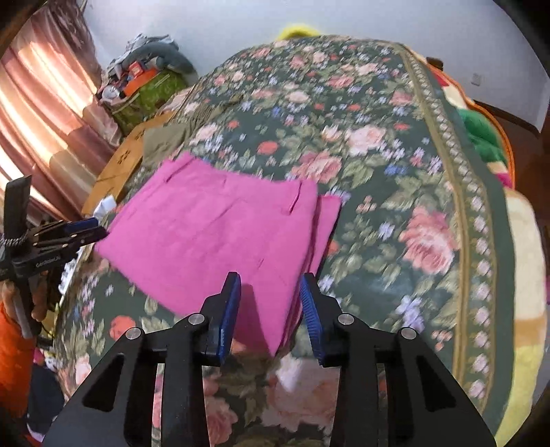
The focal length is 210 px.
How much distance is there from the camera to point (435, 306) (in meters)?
0.11

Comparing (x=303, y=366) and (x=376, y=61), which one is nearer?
(x=303, y=366)

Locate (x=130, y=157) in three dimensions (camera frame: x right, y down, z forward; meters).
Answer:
(-0.525, -0.266, 0.654)

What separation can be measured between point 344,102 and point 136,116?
5.550 feet

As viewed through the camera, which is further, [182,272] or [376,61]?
[376,61]

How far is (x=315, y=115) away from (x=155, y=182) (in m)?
0.26

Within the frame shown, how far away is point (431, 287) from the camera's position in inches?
4.62

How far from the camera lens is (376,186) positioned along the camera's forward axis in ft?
0.64

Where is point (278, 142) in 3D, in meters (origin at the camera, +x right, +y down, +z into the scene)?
(0.014, -0.121, 0.287)

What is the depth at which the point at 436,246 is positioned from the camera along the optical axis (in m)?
0.13

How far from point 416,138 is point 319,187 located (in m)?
0.14

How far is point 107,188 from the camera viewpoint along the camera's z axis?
24.23 inches

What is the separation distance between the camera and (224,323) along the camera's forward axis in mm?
75

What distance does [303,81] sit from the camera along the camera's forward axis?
38.5 centimetres

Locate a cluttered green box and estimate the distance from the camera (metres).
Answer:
(148,89), 1.122 metres

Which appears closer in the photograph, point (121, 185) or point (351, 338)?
point (351, 338)

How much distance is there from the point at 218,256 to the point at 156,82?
171.5cm

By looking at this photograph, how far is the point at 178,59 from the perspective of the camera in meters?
1.14
